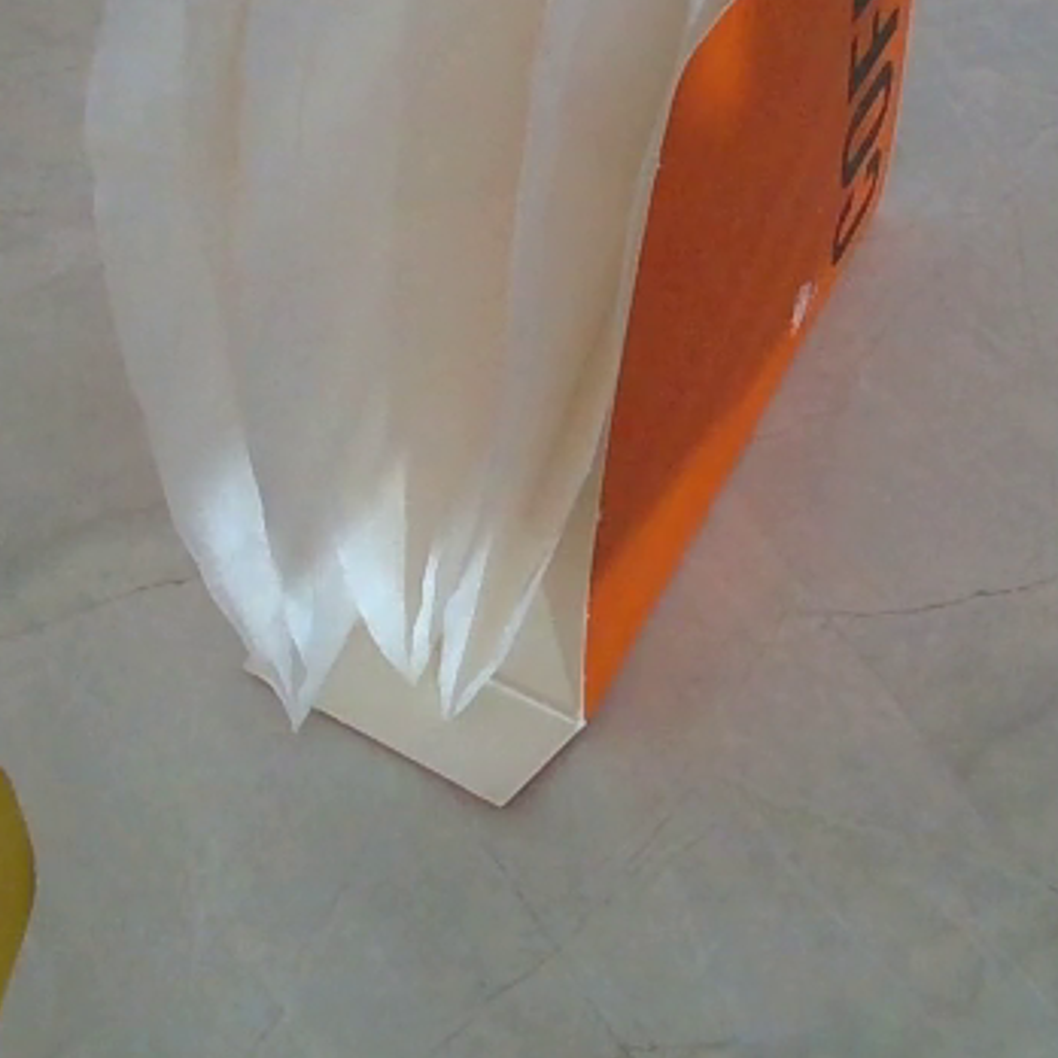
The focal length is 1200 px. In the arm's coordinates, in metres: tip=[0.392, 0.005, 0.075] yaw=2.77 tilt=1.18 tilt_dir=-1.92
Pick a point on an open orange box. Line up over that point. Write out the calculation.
Open orange box: pixel (779, 217)
Going straight down, the gripper lands at: (643, 1024)
Offset right in the picture ≈ 0.023 m
Offset up in the picture ≈ 0.093 m
Picture right, in the arm's axes = (cos(yaw), sin(yaw)) = (cos(2.77), sin(2.77)) = (-0.932, 0.363)
Picture up, in the arm's axes = (-sin(yaw), cos(yaw)) = (-0.363, -0.932)
Move = offset right · picture right + offset up · picture up = 0.023 · (-0.932, 0.363) + 0.093 · (-0.363, -0.932) = (-0.055, -0.078) m
Target = tip + move = (0.392, 0.005) + (-0.055, -0.078) = (0.337, -0.073) m
Length of the move = √((-0.055)² + (-0.078)²) = 0.095 m
Lined up already (within 0.02 m)? 0.095 ≥ 0.02, so no
